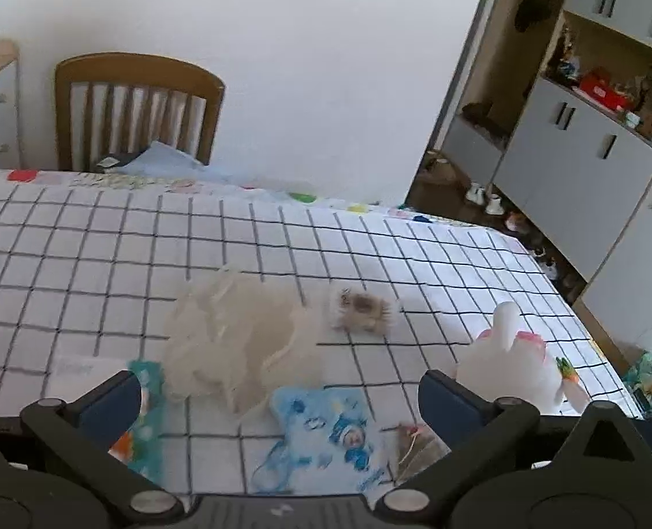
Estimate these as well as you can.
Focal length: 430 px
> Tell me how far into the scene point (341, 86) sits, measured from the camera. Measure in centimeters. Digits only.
119.6
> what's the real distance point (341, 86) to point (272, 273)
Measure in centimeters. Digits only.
91.7
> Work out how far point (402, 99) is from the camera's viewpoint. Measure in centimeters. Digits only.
127.8
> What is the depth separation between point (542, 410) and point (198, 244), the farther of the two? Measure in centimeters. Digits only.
13.3
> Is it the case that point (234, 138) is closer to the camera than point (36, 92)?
nope
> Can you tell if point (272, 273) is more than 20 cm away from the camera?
yep
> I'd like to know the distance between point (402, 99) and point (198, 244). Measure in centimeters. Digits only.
103.6
